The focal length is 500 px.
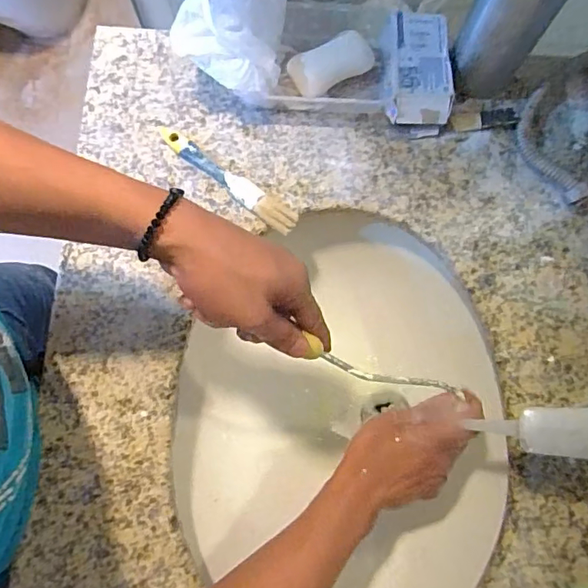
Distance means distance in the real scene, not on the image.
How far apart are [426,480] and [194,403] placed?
0.25 meters

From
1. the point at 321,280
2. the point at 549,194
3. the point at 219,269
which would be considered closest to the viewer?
the point at 219,269

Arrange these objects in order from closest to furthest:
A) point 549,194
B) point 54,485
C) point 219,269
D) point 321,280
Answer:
point 219,269 → point 54,485 → point 549,194 → point 321,280

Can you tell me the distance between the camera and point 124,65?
0.56 meters

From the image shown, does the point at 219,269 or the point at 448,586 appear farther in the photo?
the point at 448,586

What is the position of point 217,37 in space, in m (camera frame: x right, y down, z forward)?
(-0.073, -0.243, 0.474)

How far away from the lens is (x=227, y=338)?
0.59m

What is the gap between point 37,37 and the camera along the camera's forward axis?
1.56 metres

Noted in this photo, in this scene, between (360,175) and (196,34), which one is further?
(360,175)

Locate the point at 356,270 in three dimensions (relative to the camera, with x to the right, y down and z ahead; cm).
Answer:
(7.4, -2.8, 59.4)

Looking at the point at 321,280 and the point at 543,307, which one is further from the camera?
the point at 321,280

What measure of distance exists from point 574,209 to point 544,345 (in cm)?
15.1

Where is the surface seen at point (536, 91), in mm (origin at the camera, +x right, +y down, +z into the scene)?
(267, -222, 540)

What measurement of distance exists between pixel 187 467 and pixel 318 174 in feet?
1.11

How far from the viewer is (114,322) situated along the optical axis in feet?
1.63

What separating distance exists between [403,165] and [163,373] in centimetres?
32.7

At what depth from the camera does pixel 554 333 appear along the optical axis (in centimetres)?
49.5

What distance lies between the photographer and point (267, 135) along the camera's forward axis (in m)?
0.54

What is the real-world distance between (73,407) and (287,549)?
237mm

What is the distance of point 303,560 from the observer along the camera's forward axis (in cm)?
40.1

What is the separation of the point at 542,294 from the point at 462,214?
0.377 feet

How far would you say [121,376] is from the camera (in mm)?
488

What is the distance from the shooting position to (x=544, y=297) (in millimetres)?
502
